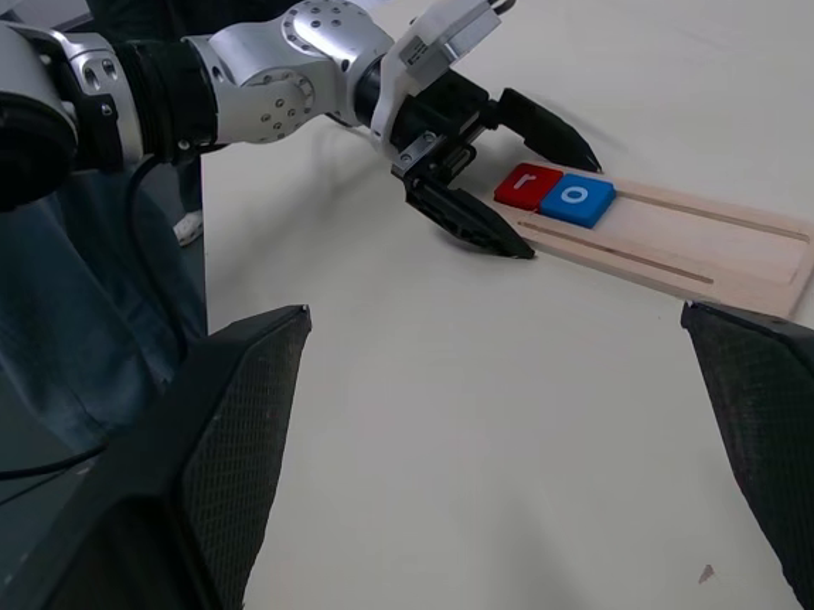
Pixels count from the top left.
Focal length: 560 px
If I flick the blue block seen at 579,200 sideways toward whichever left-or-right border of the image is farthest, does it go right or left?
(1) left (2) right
(1)
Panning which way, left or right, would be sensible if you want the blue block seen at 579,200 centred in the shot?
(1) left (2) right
(2)
